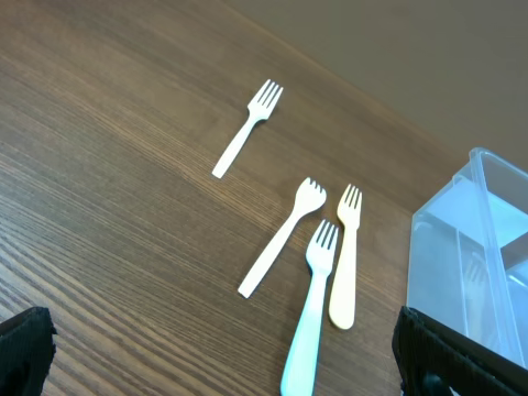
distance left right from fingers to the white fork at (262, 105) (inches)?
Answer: 1.7 inches to the right
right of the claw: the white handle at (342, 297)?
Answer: yes
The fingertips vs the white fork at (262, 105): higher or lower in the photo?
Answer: lower
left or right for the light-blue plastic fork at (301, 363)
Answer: right
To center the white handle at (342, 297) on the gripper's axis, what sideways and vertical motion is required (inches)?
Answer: 3.7 inches to the right and 4.9 inches down
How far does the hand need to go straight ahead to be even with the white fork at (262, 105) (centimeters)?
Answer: 35.0 centimeters
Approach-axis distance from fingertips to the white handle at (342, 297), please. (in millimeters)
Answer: 151 millimeters
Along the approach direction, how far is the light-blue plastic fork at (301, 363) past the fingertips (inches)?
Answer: 3.7 inches
